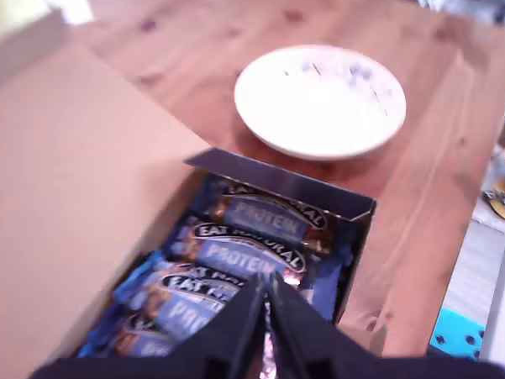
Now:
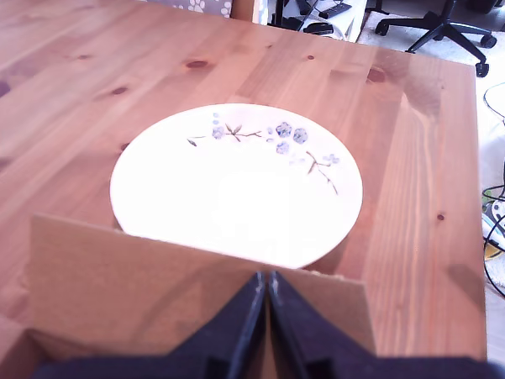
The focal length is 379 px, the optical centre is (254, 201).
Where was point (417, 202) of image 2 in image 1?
[447, 131]
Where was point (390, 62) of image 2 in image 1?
[454, 26]
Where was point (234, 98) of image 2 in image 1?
[320, 42]
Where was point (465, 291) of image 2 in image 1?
[465, 187]
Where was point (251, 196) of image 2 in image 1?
[324, 114]
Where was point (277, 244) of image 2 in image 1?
[338, 144]
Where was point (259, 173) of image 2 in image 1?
[332, 99]
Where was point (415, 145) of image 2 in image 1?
[458, 91]
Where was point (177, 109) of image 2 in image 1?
[276, 49]
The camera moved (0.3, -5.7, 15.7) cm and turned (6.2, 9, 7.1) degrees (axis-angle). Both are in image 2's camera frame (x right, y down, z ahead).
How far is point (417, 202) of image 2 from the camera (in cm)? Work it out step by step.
Match in image 1: (447, 131)
Lens distortion: small
Without the rotation = (447, 131) rotated by (-6.2, -9, -7.1) degrees = (368, 158)
Shift in x = 368 - 417 = -49 px
Pixels from centre = 368 - 254 = 114 px
Depth = (focal length * move right - pixels from centre * move ahead) / shift = (379 * 0.3 - 114 * 15.7) / (-49) = (113.7 - 1789.8) / (-49) = -1676.1 / (-49) = 34.2 cm
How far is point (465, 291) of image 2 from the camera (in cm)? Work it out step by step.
Match in image 1: (465, 187)
Lens distortion: small
Without the rotation = (465, 187) rotated by (-6.2, -9, -7.1) degrees = (392, 207)
Shift in y = 207 - 291 = -84 px
Pixels from centre = 207 - 201 = 6 px
Depth = (focal length * move down - pixels from centre * move ahead) / shift = (379 * (-5.7) - 6 * 15.7) / (-84) = (-2160.3 - 94.2) / (-84) = -2254.5 / (-84) = 26.8 cm
